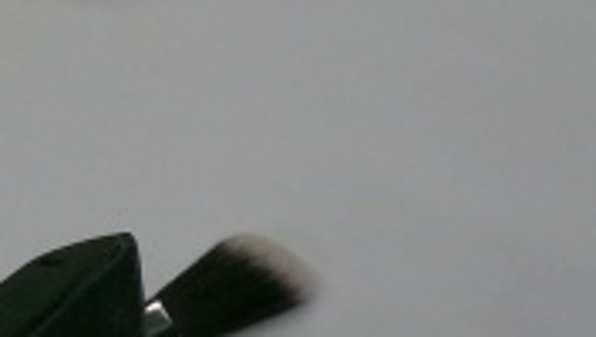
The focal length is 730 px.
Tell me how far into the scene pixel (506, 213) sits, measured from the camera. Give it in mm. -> 204 mm
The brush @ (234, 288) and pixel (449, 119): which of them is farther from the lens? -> Pixel (449, 119)
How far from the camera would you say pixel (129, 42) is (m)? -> 0.288 m
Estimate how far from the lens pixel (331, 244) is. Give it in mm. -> 205 mm
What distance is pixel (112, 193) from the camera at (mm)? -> 231 mm
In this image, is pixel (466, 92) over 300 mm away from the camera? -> Nope
